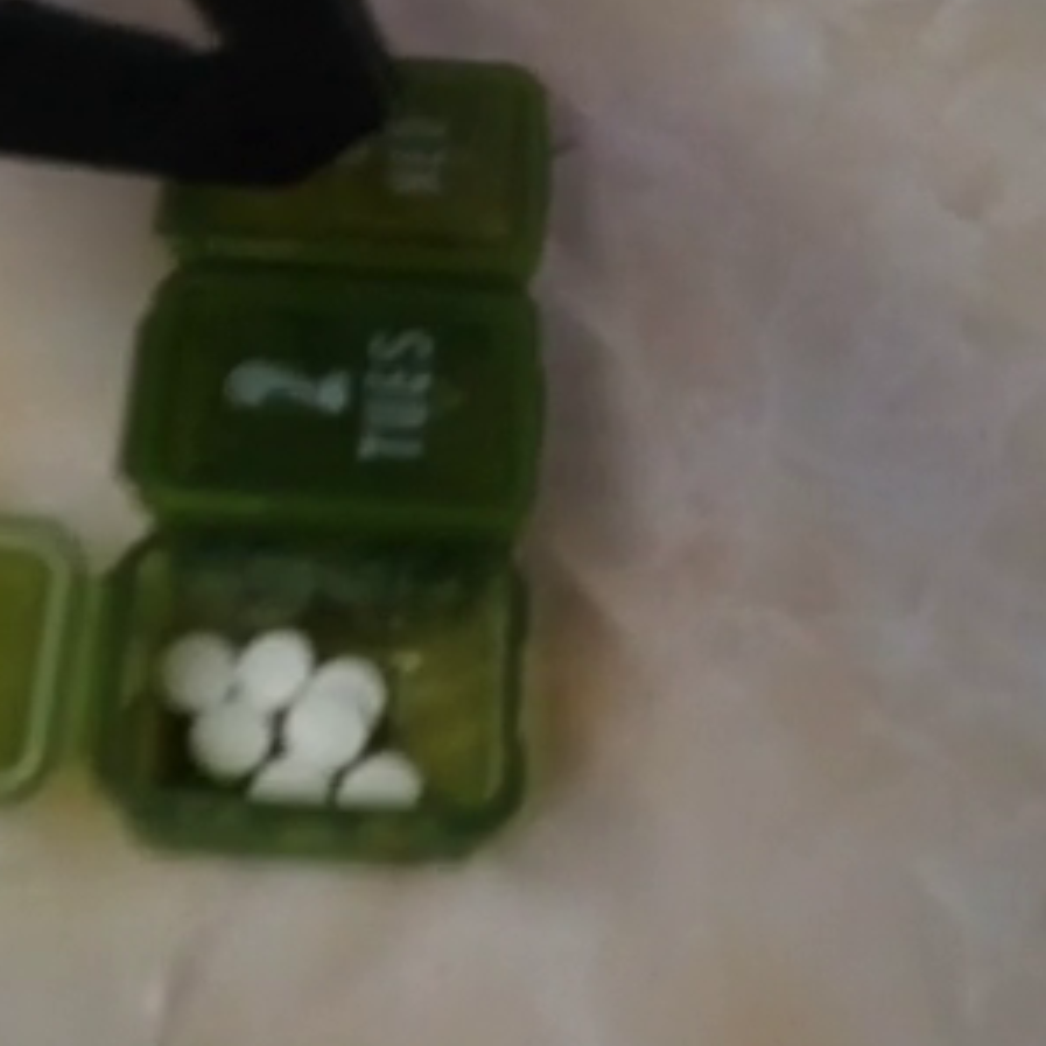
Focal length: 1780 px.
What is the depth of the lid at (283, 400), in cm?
17.6
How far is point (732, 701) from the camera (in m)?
0.19
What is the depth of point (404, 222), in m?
0.18
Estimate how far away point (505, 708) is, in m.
0.17
